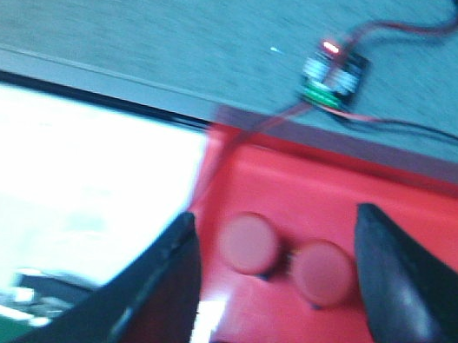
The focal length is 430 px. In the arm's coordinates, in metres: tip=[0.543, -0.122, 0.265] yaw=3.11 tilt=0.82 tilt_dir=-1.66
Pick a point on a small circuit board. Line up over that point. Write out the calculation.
Small circuit board: at (335, 80)
Where the gripper would land: (266, 305)
Offset right in the picture ≈ 0.043 m
Offset up in the picture ≈ 0.123 m
Picture right, in the arm's axes = (cos(yaw), sin(yaw)) = (cos(3.11), sin(3.11)) = (-1.000, 0.032)
Picture up, in the arm's axes = (-sin(yaw), cos(yaw)) = (-0.032, -1.000)
Move = offset right × picture right + offset up × picture up = 0.043 × (-1.000, 0.032) + 0.123 × (-0.032, -1.000) = (-0.047, -0.122) m
Goal = tip + move = (0.543, -0.122) + (-0.047, -0.122) = (0.496, -0.244) m
Distance to move = √((-0.047)² + (-0.122)²) = 0.131 m
Lined up before moving (within 0.02 m)? 0.131 ≥ 0.02, so no
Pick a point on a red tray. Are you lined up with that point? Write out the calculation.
Red tray: at (449, 247)
Where the gripper would land: (266, 305)
Offset right in the picture ≈ 0.145 m
Offset up in the picture ≈ 0.040 m
Picture right, in the arm's axes = (cos(yaw), sin(yaw)) = (cos(3.11), sin(3.11)) = (-1.000, 0.032)
Picture up, in the arm's axes = (-sin(yaw), cos(yaw)) = (-0.032, -1.000)
Move = offset right × picture right + offset up × picture up = 0.145 × (-1.000, 0.032) + 0.040 × (-0.032, -1.000) = (-0.146, -0.035) m
Goal = tip + move = (0.543, -0.122) + (-0.146, -0.035) = (0.397, -0.157) m
Distance to move = √((-0.146)² + (-0.035)²) = 0.150 m
Lined up (within 0.02 m)? 0.150 ≥ 0.02, so no
